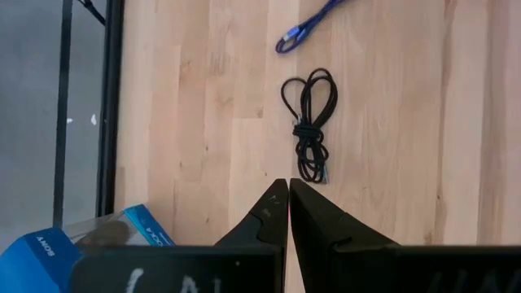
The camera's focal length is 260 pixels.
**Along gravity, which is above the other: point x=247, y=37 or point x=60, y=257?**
Point x=60, y=257

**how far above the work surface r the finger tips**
26.4 centimeters

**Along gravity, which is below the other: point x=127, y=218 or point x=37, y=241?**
Point x=127, y=218

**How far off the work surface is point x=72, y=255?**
14.6 centimeters

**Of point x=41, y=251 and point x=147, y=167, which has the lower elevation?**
Point x=147, y=167

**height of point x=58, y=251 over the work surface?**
15.5 centimeters

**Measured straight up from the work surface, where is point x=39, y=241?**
16.2 centimeters

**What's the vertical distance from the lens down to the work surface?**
37.4 centimeters

